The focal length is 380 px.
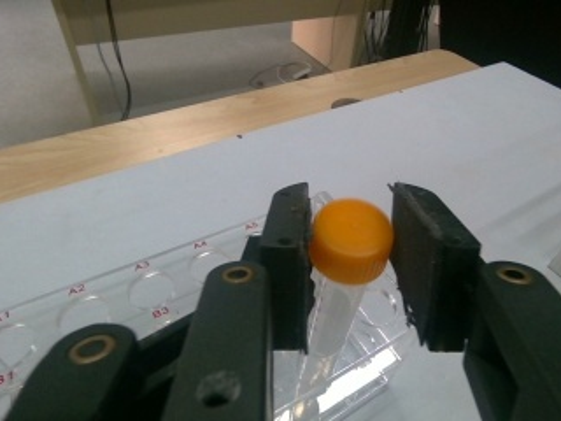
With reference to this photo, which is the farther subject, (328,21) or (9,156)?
(328,21)

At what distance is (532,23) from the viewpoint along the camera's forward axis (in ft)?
3.214

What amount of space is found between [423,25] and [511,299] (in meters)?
1.549

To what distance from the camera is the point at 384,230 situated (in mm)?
94

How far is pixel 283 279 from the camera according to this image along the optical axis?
77mm

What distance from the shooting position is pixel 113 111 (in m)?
1.590

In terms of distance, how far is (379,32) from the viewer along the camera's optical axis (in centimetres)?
169.5

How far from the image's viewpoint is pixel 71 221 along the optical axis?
26.9 cm

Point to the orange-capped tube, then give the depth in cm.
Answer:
(349, 241), 8.9 cm

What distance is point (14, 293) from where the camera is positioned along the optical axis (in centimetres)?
22.9

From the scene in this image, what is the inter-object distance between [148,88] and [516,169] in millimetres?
1725

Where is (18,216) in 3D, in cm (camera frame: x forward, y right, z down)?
(27.1, -17.6, 0.4)

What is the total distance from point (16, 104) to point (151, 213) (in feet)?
5.704

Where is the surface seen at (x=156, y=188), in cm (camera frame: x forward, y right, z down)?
(29.4, -9.2, -1.6)

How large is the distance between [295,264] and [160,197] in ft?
0.756

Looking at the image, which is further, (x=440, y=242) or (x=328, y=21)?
(x=328, y=21)

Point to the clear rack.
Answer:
(71, 323)

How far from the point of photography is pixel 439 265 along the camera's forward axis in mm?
73
